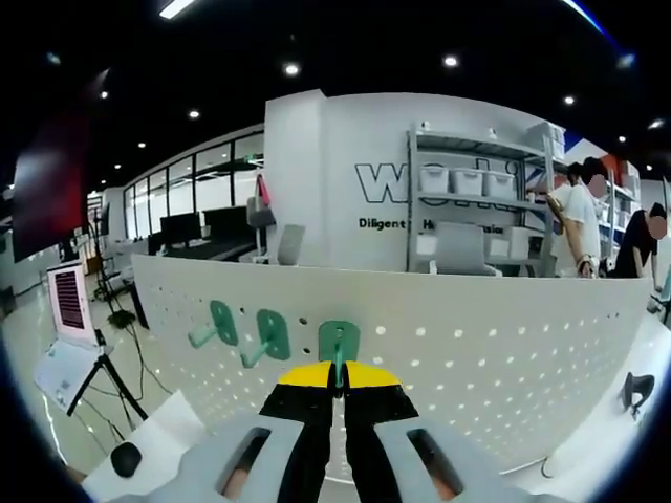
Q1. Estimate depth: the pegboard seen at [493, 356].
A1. around 11.7 cm

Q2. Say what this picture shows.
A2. A wide-angle view shows a gripper at a green hook on a white pegboard, with an office space and two people in the background.

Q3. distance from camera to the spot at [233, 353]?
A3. around 17.6 cm

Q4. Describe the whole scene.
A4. A gripper with yellow-marked fingers is in front of a white perforated board that has three green hooks on it. Behind the board is an office-like room with a dark ceiling, metal shelves holding white bins, chairs and monitors. Two people stand on the right, and a tripod stands on the left.

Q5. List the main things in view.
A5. Gripper, white pegboard, green hooks, shelves, white bins, chairs, monitors, tripod, two people

